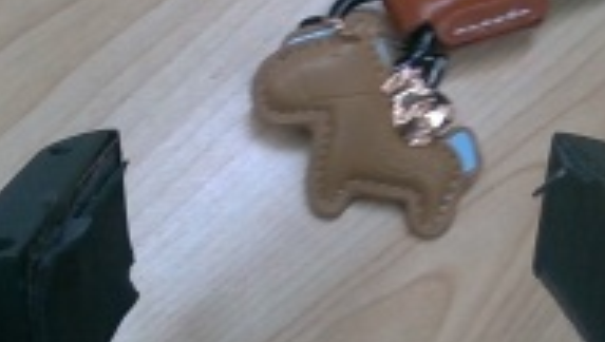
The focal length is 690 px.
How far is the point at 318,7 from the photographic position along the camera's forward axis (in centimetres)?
18.5

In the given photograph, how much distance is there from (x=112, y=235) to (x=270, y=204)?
69mm

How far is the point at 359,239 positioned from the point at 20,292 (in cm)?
10.1

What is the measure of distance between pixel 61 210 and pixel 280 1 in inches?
4.56

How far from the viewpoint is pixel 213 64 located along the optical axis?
0.576ft

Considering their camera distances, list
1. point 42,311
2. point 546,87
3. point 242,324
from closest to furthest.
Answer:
1. point 42,311
2. point 242,324
3. point 546,87

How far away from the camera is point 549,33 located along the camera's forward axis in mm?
188

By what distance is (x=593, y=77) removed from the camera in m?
0.185

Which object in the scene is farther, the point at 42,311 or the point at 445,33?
the point at 445,33

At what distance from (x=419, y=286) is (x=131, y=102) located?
8.3cm

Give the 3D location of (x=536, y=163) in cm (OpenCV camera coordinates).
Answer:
(5.9, -0.2, 17.4)

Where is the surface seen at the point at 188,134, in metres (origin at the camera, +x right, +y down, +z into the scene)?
(-0.028, -0.009, 0.168)

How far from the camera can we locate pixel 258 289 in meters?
0.156

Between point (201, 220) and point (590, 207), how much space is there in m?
0.092

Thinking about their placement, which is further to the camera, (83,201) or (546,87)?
(546,87)

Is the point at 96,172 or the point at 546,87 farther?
the point at 546,87

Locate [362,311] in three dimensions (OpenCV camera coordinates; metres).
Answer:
(0.014, 0.032, 0.157)

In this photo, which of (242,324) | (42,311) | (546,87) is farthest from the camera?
(546,87)

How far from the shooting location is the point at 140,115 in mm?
169

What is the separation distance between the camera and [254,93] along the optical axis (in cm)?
16.4

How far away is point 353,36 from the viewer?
0.165m

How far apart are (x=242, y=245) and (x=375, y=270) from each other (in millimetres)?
32

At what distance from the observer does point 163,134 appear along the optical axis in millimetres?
168
